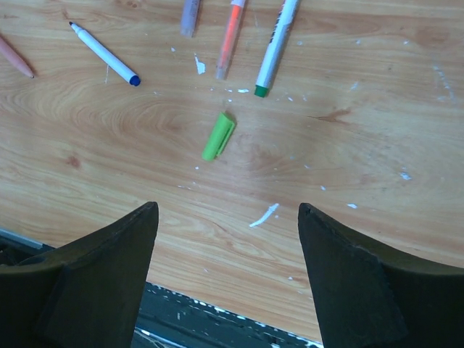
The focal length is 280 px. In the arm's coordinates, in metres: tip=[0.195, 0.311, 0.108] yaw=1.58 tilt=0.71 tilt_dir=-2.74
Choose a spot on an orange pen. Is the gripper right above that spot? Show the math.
Orange pen: at (230, 27)
Spot straight below the gripper: (257, 172)
Gap right in the picture ≈ -0.021 m
Gap up in the picture ≈ 0.112 m
Picture right, in the arm's axes = (cos(yaw), sin(yaw)) = (cos(1.58), sin(1.58)) = (-0.009, 1.000)
Picture up, in the arm's axes = (-sin(yaw), cos(yaw)) = (-1.000, -0.009)
Move = gap right * picture right + gap up * picture up = -0.021 * (-0.009, 1.000) + 0.112 * (-1.000, -0.009) = (-0.112, -0.022) m
Target = tip + move = (0.195, 0.311) + (-0.112, -0.022) = (0.083, 0.289) m
Distance to move = sqrt((-0.112)^2 + (-0.022)^2) = 0.114 m
Lined up (within 0.02 m)? 0.114 >= 0.02, so no
